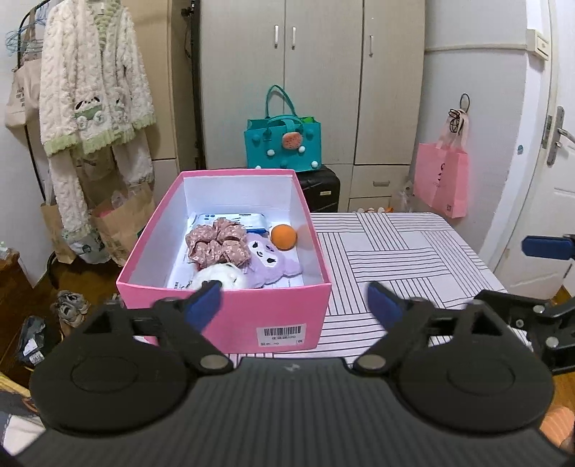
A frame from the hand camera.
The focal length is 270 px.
Can you estimate how far the orange ball at (x=284, y=236) is from the pink bag at (x=442, y=183)? 85.5 cm
Tell me if the pink box at (x=288, y=302) is farther away than the striped table at (x=406, y=252). no
Along the viewing direction, how far away is the orange ball at (x=284, y=236)? 43.6 cm
I want to know how far the pink bag at (x=442, y=183) is from the camera. 97.9 cm
How much distance separates the camera from the pink floral scrunchie at (x=216, y=243)? 33.9 cm
How far does the spot at pixel (x=343, y=49) lie from the point of view of this shot? 99.2 cm
For this image, determine the depth of the teal felt bag at (x=284, y=144). 98.1 cm
If I'm looking through this camera, how far away is the black suitcase at (x=320, y=190)? 108.1 cm
